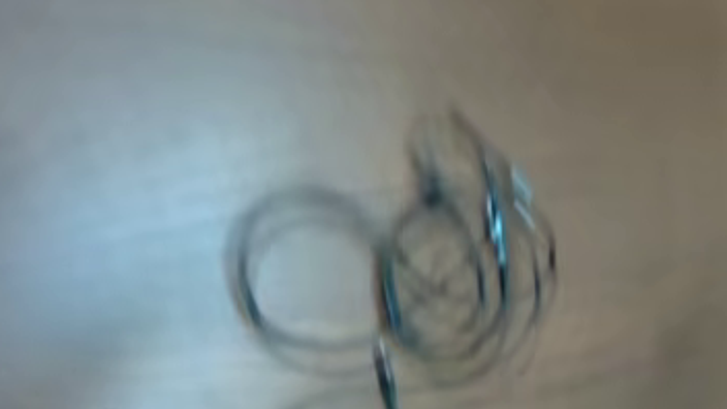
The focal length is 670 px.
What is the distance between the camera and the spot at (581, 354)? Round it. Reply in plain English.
From the lens, the spot at (581, 354) is about 56 cm away.
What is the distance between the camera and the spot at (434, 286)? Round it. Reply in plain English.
From the lens, the spot at (434, 286) is about 51 cm away.
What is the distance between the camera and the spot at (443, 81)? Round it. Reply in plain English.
From the lens, the spot at (443, 81) is about 54 cm away.
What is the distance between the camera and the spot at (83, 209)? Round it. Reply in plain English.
From the lens, the spot at (83, 209) is about 41 cm away.
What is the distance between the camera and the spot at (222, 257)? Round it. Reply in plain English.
From the lens, the spot at (222, 257) is about 44 cm away.
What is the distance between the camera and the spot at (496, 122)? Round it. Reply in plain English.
From the lens, the spot at (496, 122) is about 56 cm away.
